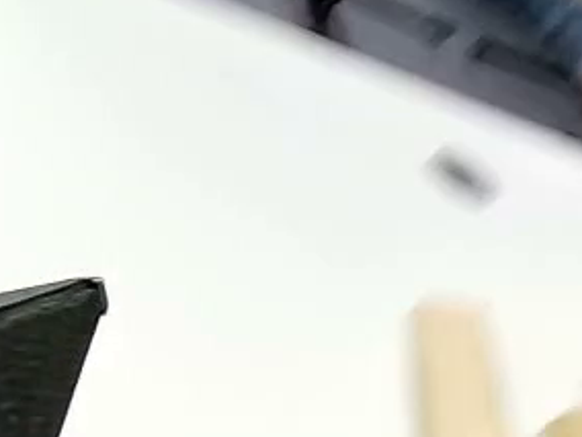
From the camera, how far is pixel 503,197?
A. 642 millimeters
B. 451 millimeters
B

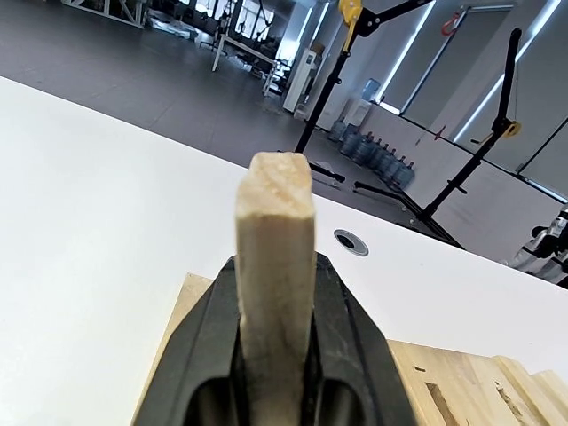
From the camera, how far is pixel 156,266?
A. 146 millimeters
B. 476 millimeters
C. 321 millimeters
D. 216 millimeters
D

